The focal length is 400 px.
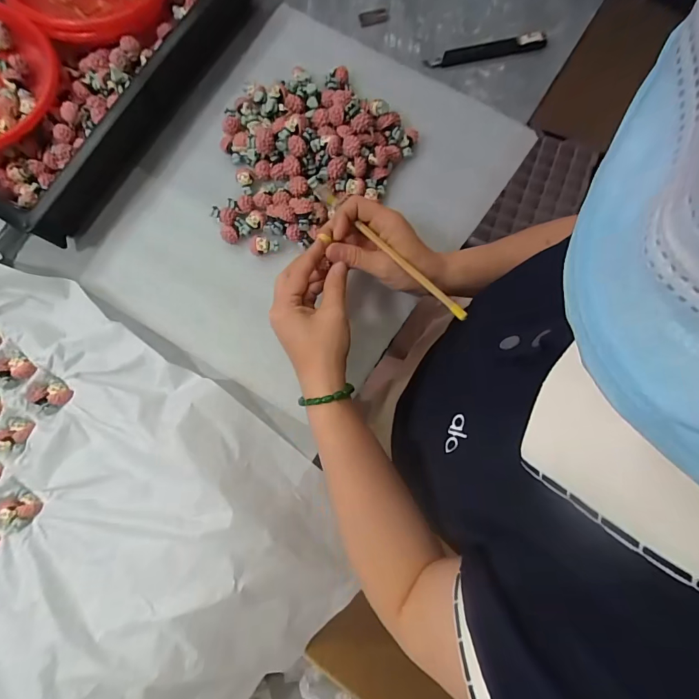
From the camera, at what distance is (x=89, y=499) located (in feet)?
1.23

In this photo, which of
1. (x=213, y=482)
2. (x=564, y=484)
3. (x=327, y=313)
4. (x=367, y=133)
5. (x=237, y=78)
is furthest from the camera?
(x=237, y=78)

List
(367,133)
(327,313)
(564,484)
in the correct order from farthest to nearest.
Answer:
1. (367,133)
2. (327,313)
3. (564,484)

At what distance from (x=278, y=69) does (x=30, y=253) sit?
0.36m

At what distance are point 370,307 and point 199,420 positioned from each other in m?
0.20

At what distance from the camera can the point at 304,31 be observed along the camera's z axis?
478 millimetres

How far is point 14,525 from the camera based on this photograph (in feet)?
1.23

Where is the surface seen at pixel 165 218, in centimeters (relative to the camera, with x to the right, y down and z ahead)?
(-20.7, -14.8, 45.5)

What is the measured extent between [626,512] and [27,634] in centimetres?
46.3

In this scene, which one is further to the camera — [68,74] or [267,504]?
[68,74]

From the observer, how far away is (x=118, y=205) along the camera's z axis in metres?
0.46

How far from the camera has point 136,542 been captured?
1.204 ft

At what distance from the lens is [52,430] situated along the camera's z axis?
37.9 centimetres

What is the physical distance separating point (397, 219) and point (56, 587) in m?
0.45

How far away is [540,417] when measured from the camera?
20.5 centimetres

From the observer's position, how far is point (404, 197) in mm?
438

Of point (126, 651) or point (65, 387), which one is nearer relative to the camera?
point (126, 651)

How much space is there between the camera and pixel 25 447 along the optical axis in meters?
0.38

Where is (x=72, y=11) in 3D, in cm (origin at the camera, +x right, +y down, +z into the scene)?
(-31.2, -38.1, 45.4)

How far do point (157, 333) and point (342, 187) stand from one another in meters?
0.25

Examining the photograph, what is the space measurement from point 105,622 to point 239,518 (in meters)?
0.14

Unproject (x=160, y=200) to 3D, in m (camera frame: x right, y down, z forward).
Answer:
(-0.214, -0.169, 0.458)

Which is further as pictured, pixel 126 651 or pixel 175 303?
pixel 175 303
